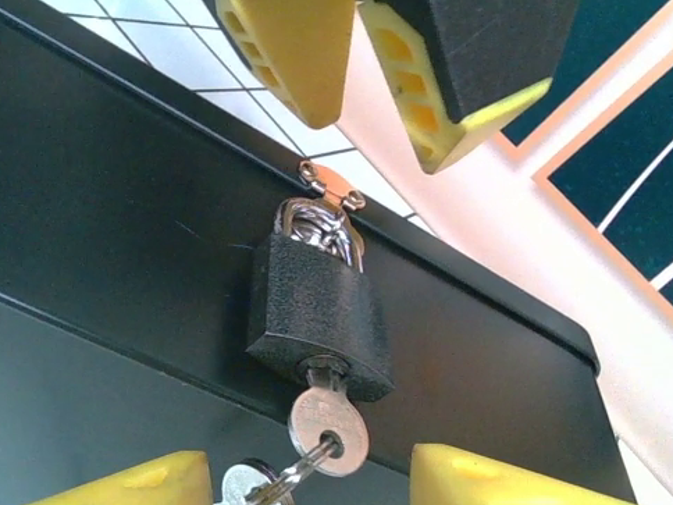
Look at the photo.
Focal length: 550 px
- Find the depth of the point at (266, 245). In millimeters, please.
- 125 millimeters
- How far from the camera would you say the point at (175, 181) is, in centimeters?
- 13.1 centimeters
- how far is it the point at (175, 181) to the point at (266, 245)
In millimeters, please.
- 28 millimeters
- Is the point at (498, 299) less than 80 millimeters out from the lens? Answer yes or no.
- no
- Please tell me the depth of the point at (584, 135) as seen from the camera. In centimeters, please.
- 55.0 centimeters
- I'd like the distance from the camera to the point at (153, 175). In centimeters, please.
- 12.8 centimeters
